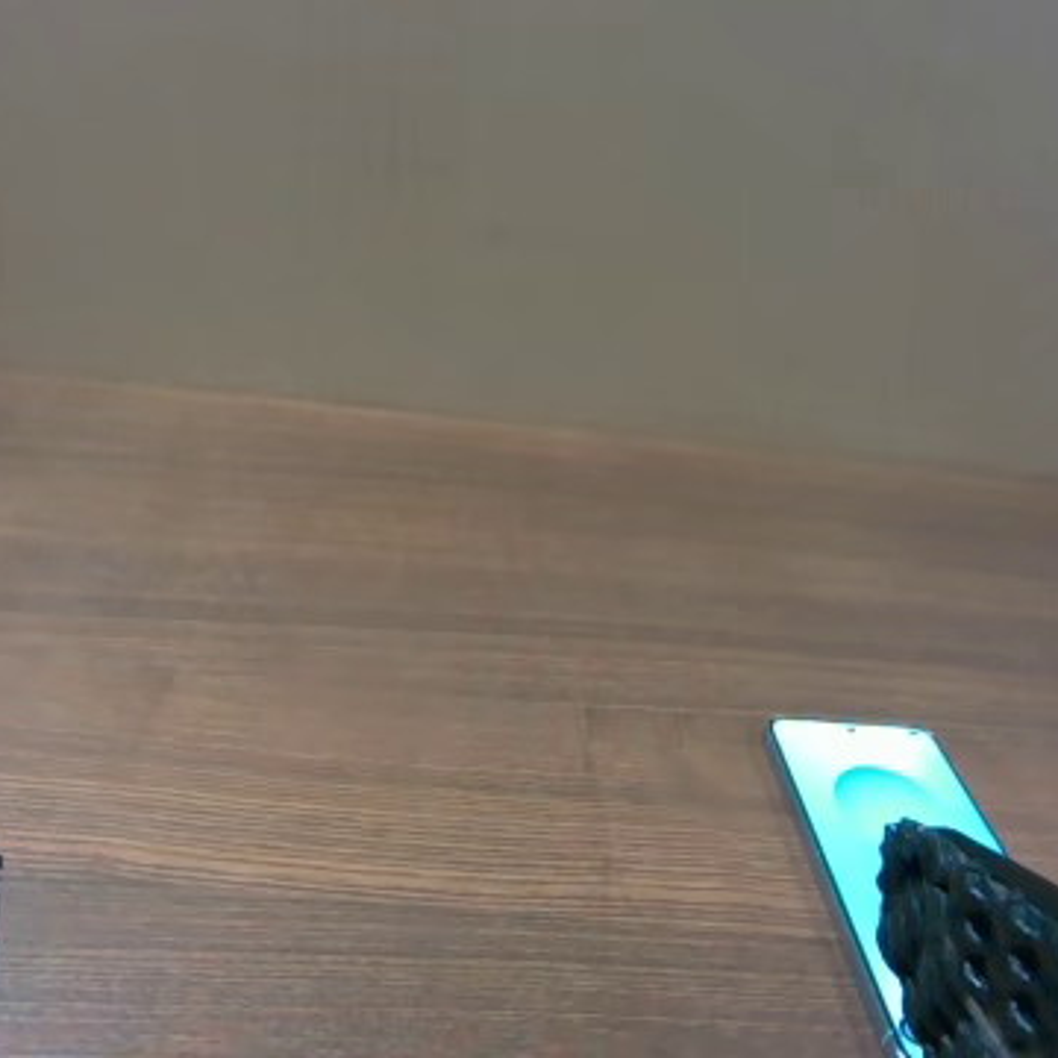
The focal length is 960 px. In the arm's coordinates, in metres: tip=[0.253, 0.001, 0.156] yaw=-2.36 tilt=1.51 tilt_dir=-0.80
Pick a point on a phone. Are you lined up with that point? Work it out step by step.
Phone: pixel (871, 777)
Spot straight below the gripper: below the picture
Gap right in the picture ~ 0.178 m
Gap up in the picture ~ 0.202 m
Picture right, in the arm's axes = (cos(yaw), sin(yaw)) = (cos(-2.36), sin(-2.36)) = (-0.710, -0.704)
Picture up, in the arm's axes = (-sin(yaw), cos(yaw)) = (0.704, -0.710)
Move = gap right * picture right + gap up * picture up = 0.178 * (-0.710, -0.704) + 0.202 * (0.704, -0.710) = (0.016, -0.269) m
Target = tip + move = (0.253, 0.001) + (0.016, -0.269) = (0.269, -0.268) m
Length of the move = sqrt(0.016**2 + (-0.269)**2) = 0.269 m
Lined up (within 0.02 m)? 0.269 >= 0.02, so no
